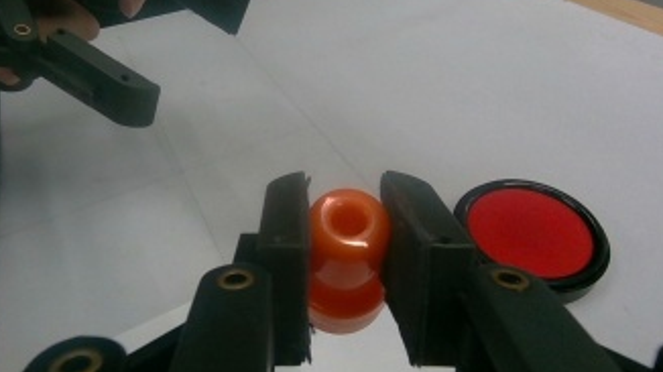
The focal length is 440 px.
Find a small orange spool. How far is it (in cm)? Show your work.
Position in the image: (350, 224)
Edges: (349, 190), (349, 332)
Size in the image = 332 - 190 = 142 px
Physical size ~ 3.2 cm
Distance = focal length * physical size / size in the image = 440 * 3.2 / 142 = 9.9 cm
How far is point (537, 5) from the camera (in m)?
0.413
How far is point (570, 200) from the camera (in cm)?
21.9
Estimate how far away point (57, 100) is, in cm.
34.4
